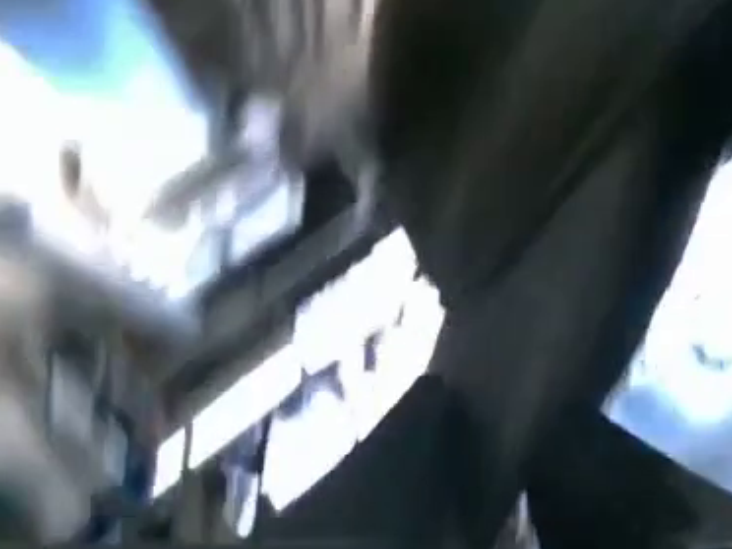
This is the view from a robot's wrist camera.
point x=685, y=164 distance from lens: 8.9 centimetres
range to point x=429, y=410: 8.8 centimetres
depth of point x=544, y=361: 9.2 centimetres
point x=553, y=176 camera distance: 9.8 centimetres
point x=506, y=323 z-depth: 9.9 centimetres
depth at point x=652, y=89: 8.8 centimetres
